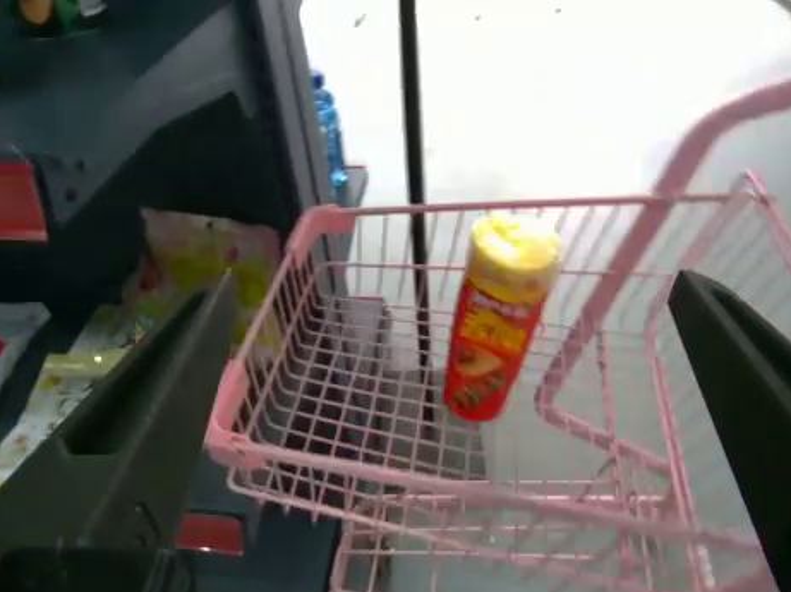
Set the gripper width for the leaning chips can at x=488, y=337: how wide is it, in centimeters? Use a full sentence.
A gripper closing on the leaning chips can at x=488, y=337 needs an opening of about 6.6 centimeters.
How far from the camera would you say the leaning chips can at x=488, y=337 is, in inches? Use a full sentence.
The depth of the leaning chips can at x=488, y=337 is 18.4 inches.
